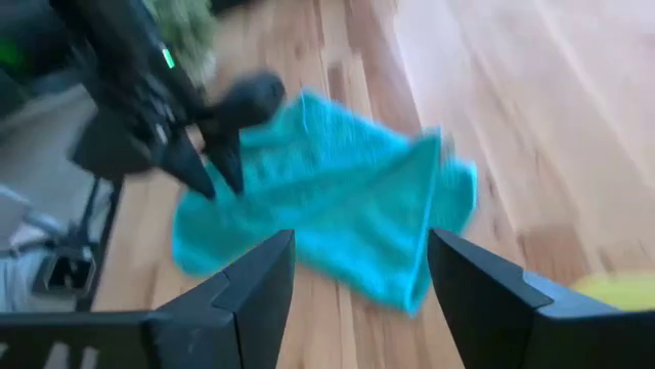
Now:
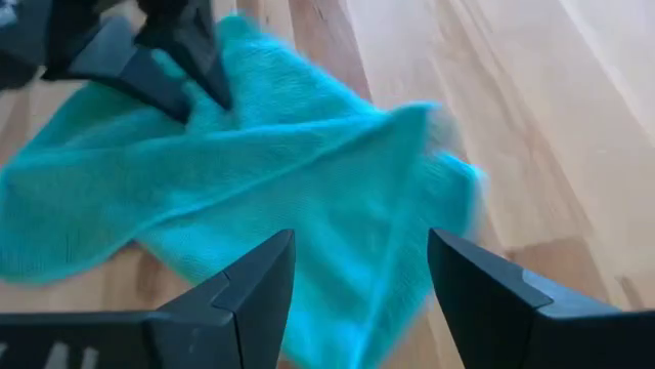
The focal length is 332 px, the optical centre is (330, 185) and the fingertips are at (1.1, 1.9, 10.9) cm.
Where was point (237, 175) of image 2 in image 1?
[320, 196]
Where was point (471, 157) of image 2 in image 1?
[489, 163]
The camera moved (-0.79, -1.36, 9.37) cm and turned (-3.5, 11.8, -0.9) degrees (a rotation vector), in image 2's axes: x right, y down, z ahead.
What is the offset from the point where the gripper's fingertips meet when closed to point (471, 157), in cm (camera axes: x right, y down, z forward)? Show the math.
Same point in image 1: (489, 163)
Lens distortion: small
Without the rotation = (489, 163) rotated by (3.5, -11.8, 0.9) degrees = (413, 147)
Parallax in x = 413 - 471 = -58 px
Pixels from centre = 413 - 330 = 83 px
Depth = (focal length · move right - pixels from centre · move ahead) / parallax = (332 · (-0.79) - 83 · 9.37) / (-58) = (-262.28 - 777.71) / (-58) = -1039.99 / (-58) = 17.9 cm
Right of the camera = (x - centre x) · depth / focal length = (471 - 330) · 17.9 / 332 = 7.6 cm
Down from the camera = (y - centre y) · depth / focal length = (157 - 185) · 17.9 / 332 = -1.5 cm
Offset = (right, down, depth) - fingertips = (7.6, -1.5, 17.9) - (1.1, 1.9, 10.9) = (6.5, -3.4, 7.0) cm
Between the fingers? no
